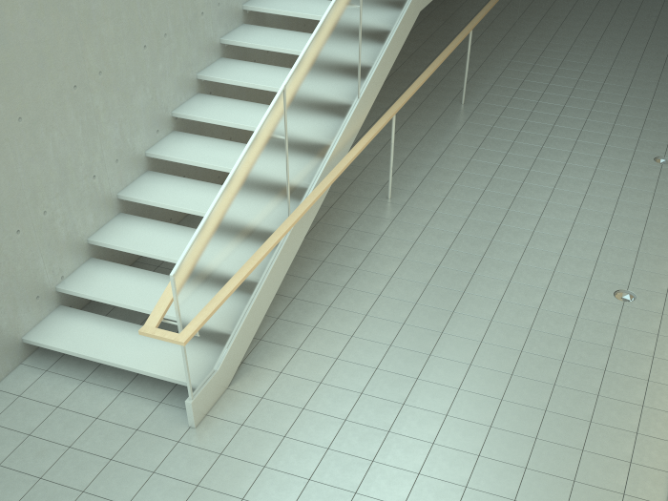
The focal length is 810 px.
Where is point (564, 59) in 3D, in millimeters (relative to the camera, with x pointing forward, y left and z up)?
(12206, -3124, 2453)

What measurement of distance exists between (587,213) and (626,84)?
3.72 m

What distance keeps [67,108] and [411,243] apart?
10.1ft

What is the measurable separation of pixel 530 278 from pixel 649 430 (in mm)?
2075

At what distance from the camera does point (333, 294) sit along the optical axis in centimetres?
705

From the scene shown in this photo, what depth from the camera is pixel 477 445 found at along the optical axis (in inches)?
213

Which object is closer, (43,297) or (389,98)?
(43,297)

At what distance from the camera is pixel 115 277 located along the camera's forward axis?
6.61m

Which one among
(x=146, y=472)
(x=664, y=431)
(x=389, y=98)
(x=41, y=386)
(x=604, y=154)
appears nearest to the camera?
(x=146, y=472)

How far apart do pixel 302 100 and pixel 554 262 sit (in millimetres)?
2696

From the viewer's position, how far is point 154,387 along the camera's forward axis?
5.92m

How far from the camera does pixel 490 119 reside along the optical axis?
10.4 m

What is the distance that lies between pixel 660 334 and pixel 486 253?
1.77 meters

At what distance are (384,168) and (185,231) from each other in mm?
2925

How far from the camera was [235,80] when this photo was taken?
7947 millimetres

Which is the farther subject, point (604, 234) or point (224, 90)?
point (224, 90)

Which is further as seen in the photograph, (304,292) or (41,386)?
(304,292)

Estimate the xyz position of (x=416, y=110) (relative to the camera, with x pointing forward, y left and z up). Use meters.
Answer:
(10.58, -0.99, 1.58)

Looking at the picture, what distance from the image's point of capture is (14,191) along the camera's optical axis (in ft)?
19.6

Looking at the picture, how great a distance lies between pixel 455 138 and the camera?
9.87 metres

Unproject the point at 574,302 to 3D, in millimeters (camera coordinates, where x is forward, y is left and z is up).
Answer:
(6960, -2013, -425)

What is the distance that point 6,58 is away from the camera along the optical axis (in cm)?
582

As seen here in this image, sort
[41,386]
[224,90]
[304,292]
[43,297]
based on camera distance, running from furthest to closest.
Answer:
1. [224,90]
2. [304,292]
3. [43,297]
4. [41,386]
